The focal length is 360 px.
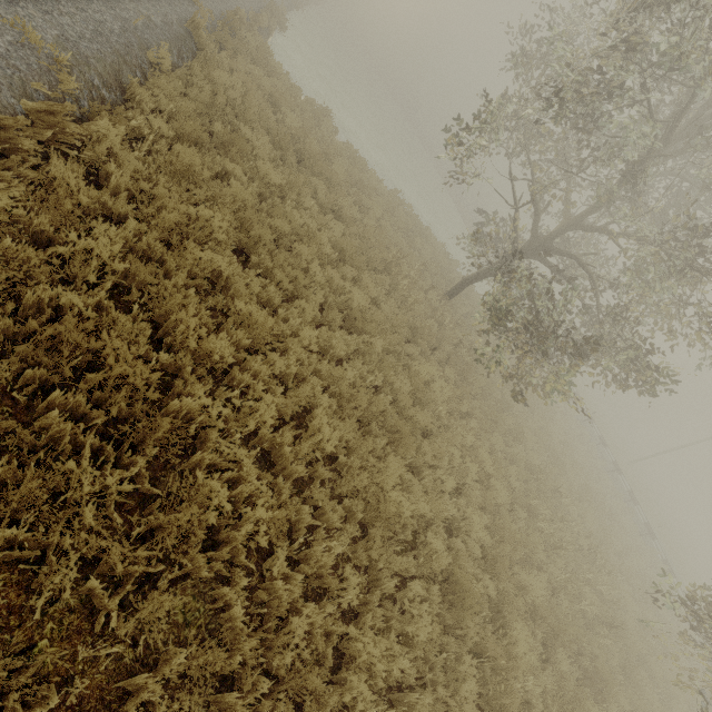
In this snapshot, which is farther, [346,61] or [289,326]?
[346,61]

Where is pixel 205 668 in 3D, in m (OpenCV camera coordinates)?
(-1.34, 2.77, 3.16)

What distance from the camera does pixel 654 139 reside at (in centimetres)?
891

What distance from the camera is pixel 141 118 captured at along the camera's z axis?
221 inches

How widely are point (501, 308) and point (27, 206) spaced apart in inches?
367

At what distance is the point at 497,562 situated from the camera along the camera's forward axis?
7074 mm

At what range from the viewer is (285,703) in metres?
3.48

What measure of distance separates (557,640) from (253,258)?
33.8 ft

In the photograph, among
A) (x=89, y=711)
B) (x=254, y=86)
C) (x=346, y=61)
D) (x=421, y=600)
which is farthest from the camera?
(x=346, y=61)

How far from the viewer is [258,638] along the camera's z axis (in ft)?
10.8

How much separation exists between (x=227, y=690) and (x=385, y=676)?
6.35ft

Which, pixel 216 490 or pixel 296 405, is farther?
pixel 296 405

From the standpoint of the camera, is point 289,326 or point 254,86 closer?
point 289,326

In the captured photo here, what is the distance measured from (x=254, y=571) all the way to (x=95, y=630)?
147 cm

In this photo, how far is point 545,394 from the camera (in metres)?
9.91

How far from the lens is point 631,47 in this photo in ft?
21.7

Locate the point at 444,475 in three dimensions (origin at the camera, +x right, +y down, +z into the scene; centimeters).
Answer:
(175, 237, 706)

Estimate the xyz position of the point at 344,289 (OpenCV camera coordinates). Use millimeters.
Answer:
(-281, -1591, 8555)

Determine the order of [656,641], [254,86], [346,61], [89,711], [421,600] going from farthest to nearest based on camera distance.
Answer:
[346,61], [656,641], [254,86], [421,600], [89,711]

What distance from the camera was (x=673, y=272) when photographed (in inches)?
347

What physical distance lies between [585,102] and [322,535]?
9743 millimetres
